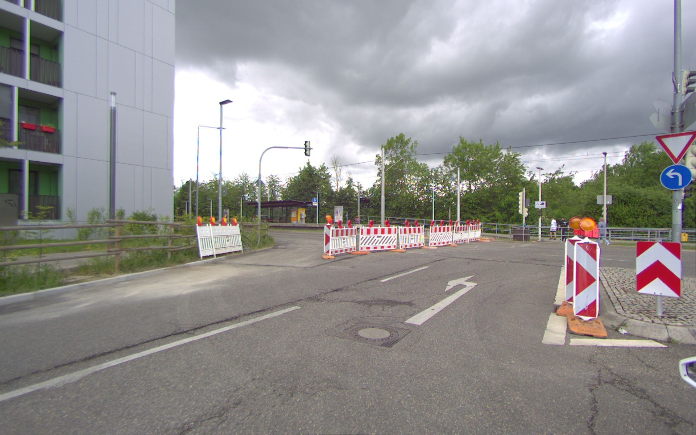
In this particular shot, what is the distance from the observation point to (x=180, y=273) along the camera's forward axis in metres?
8.58

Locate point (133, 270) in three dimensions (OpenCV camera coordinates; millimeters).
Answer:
(-5003, 1124, 8233)

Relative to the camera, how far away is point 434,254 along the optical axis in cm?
1354

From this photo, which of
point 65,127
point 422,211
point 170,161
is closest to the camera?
point 65,127

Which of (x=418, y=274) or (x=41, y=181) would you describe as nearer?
(x=418, y=274)

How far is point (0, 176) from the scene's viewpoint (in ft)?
51.0

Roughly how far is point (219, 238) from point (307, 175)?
1821 inches

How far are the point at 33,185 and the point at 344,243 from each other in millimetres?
15010

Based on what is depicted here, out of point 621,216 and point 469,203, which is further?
point 469,203

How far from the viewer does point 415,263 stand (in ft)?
36.1

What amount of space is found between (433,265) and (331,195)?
4646 centimetres

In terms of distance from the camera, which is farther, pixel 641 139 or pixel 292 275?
pixel 641 139

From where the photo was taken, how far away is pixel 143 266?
28.6 feet

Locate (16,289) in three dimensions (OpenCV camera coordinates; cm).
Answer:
(-577, 114, 615)

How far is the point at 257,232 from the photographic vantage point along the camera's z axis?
56.0ft

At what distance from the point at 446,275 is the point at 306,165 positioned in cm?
5076

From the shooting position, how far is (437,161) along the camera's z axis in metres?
47.3

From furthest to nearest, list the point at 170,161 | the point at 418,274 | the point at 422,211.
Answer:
the point at 422,211
the point at 170,161
the point at 418,274

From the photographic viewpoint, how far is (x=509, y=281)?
8.21 metres

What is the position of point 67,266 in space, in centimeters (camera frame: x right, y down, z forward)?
(-687, 108, 865)

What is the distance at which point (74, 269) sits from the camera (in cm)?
805

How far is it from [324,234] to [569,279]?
8670 millimetres

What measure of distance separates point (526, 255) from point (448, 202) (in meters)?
29.4
